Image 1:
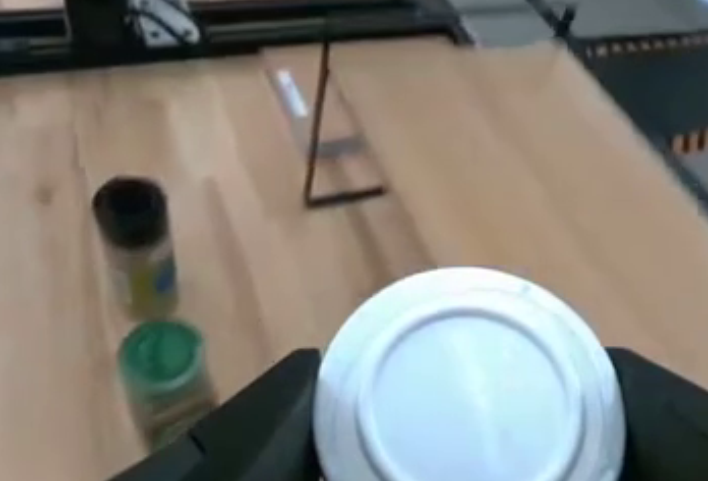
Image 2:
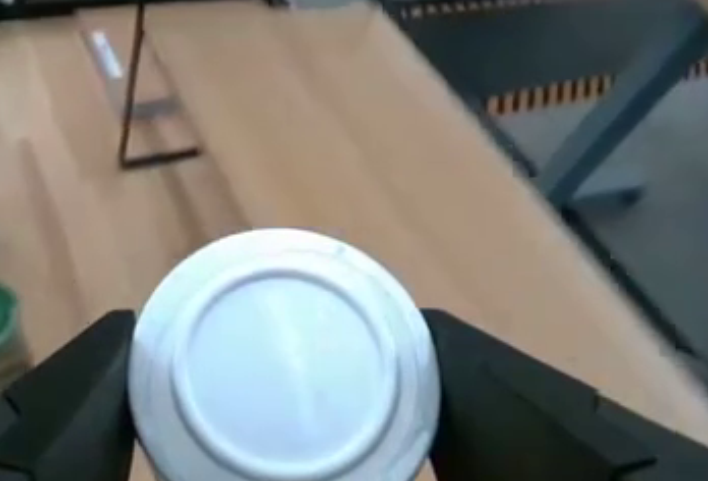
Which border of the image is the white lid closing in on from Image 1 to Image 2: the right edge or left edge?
left edge
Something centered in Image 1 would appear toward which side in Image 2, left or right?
left
